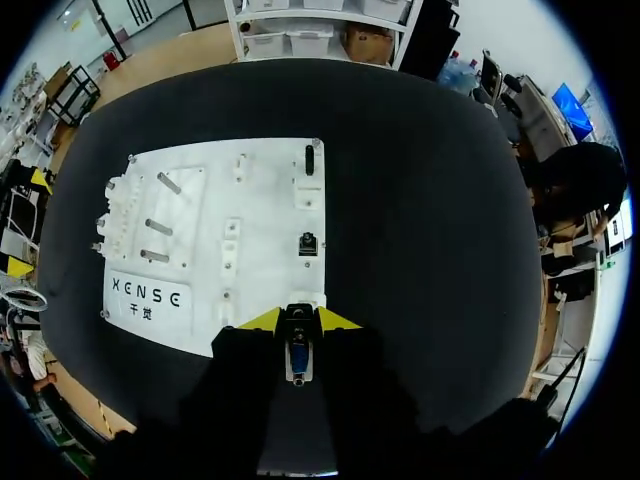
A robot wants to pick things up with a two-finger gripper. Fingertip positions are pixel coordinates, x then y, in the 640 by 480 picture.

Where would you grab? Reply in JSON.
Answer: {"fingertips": [[288, 244], [329, 249]]}

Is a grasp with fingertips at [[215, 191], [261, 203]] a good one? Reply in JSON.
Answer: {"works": false, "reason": "misses"}

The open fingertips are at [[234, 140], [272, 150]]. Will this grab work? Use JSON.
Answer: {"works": false, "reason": "misses"}

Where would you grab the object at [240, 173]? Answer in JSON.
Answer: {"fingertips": [[221, 164], [266, 170]]}

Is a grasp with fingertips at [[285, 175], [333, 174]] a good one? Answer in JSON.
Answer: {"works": true}

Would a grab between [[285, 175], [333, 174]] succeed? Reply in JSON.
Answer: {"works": true}

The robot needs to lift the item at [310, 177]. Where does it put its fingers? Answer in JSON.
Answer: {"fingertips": [[284, 177], [334, 167]]}

